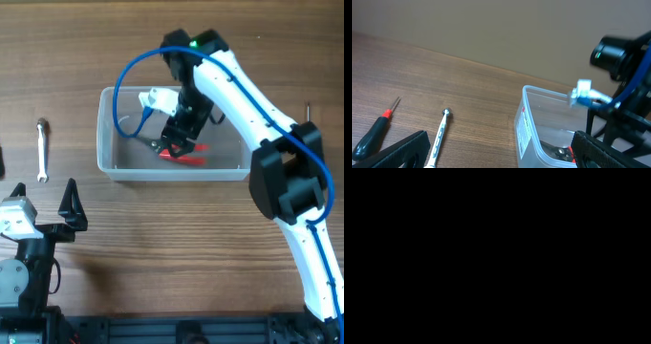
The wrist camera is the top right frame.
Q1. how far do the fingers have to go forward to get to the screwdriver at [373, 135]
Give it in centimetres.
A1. 10.2

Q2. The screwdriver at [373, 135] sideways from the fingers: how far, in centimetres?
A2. left by 19.9

